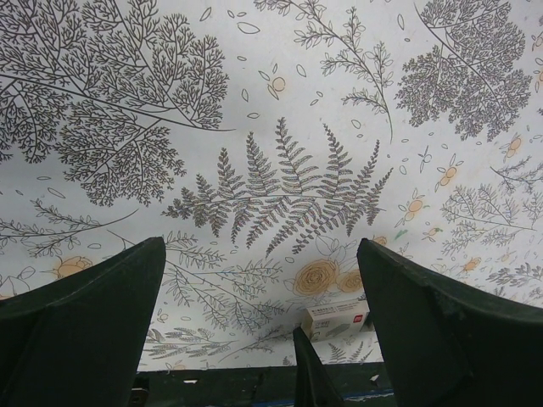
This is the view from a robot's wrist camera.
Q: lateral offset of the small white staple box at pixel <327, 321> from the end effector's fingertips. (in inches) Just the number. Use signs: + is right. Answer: 2.2
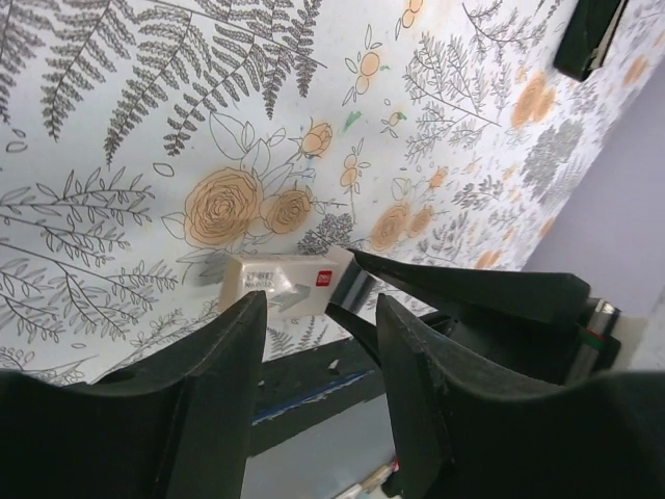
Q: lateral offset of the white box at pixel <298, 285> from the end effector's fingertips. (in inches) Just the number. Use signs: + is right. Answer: -0.4
